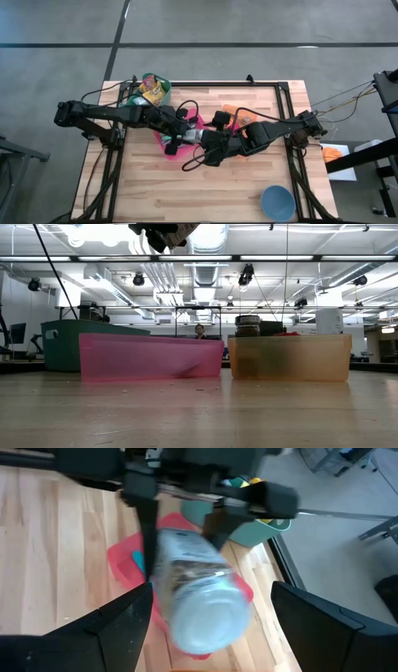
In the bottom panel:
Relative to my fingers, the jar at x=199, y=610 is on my left.
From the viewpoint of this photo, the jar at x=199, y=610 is 10.6 centimetres away.
